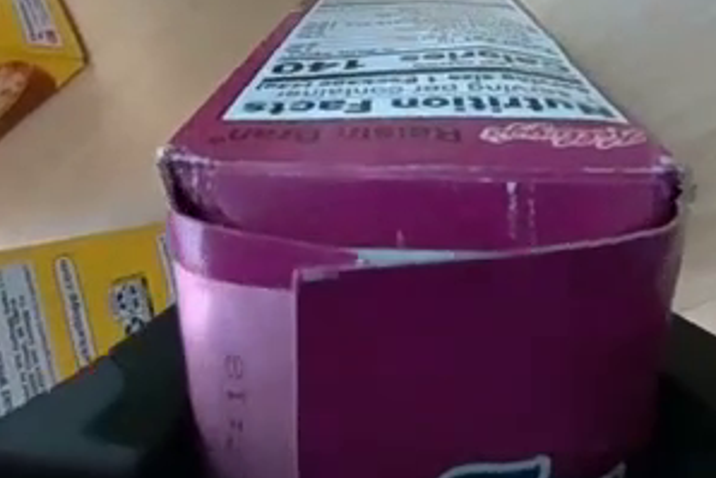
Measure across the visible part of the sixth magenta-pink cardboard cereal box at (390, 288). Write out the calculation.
Actual size ≈ 3.9 cm
Endpoints: (176, 288), (673, 288)
Size in the image = 673 − 176 = 497 px
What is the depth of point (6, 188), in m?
0.27
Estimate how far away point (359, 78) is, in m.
0.08
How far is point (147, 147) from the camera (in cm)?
23.8
